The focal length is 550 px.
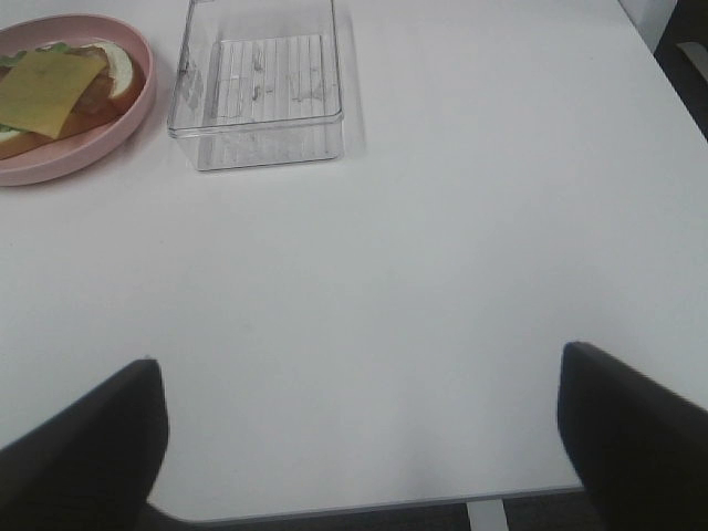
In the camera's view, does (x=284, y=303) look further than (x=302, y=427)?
Yes

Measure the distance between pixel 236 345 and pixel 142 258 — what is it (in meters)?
0.105

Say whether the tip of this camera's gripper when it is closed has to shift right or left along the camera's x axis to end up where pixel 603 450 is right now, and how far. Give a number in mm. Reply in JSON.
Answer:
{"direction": "right", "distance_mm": 46}

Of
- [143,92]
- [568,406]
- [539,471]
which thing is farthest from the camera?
[143,92]

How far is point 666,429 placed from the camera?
0.084 meters

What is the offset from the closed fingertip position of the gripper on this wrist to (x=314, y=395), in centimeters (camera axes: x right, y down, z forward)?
(-2.4, 6.0, 21.7)

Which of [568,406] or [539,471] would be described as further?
[539,471]

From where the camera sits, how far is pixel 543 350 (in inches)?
13.58

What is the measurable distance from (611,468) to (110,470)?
8.8 centimetres

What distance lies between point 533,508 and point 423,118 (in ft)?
0.987

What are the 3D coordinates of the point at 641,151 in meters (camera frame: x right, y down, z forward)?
(0.221, -0.074, 0.431)

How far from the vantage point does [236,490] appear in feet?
1.021

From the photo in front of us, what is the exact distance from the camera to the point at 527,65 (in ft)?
1.624

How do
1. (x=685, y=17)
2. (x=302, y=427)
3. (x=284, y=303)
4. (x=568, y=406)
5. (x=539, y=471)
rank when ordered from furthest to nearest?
(x=685, y=17) → (x=284, y=303) → (x=302, y=427) → (x=539, y=471) → (x=568, y=406)

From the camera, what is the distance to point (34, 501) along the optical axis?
0.241 ft

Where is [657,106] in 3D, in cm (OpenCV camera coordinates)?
(24.8, -11.4, 45.6)

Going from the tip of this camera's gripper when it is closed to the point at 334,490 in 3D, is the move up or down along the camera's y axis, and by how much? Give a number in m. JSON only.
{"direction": "down", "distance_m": 0.104}

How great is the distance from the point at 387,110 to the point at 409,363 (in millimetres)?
231

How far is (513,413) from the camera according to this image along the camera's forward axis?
0.325 metres

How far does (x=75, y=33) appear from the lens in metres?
0.541

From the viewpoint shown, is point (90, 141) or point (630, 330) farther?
point (90, 141)

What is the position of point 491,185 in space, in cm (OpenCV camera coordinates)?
(10.4, -4.7, 42.1)

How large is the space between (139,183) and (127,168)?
2.1cm

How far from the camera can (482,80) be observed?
1.603 feet

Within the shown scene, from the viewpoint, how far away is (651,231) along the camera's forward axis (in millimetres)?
389

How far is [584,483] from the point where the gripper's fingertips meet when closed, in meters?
0.049

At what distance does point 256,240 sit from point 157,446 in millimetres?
297
